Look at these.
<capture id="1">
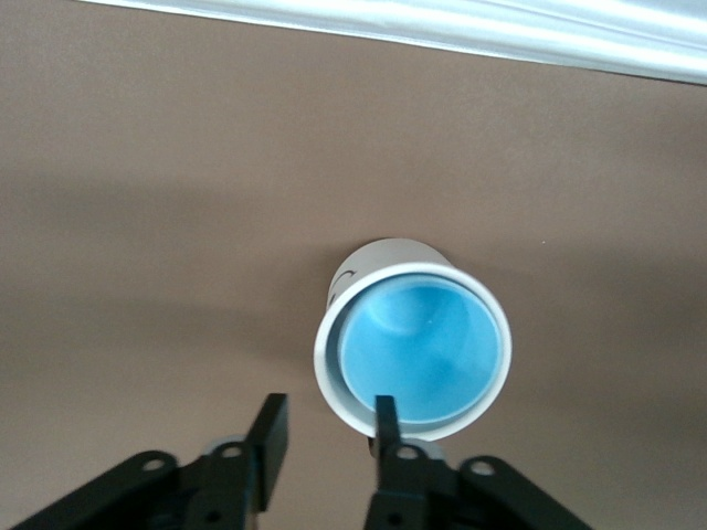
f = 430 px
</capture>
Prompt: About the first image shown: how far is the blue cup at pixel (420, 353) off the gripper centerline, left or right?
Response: Estimate: 5 cm right.

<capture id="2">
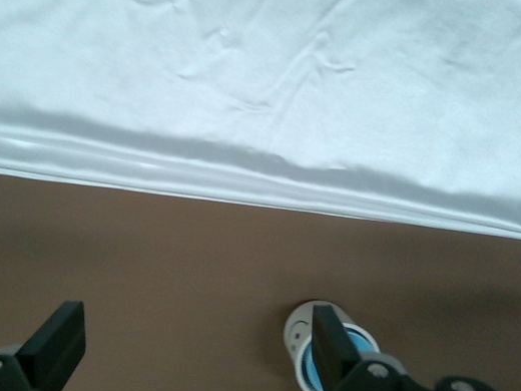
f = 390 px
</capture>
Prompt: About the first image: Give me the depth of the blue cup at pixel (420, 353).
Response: About 26 cm from the camera.

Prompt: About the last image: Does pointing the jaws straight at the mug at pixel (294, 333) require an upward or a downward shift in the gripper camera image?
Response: Camera frame says down.

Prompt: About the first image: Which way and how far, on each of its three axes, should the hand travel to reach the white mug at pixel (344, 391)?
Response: The white mug at pixel (344, 391) is 0 cm right, 0 cm up and 4 cm forward.

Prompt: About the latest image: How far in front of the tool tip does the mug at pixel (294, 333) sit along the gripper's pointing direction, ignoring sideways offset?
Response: Close to 29 cm.

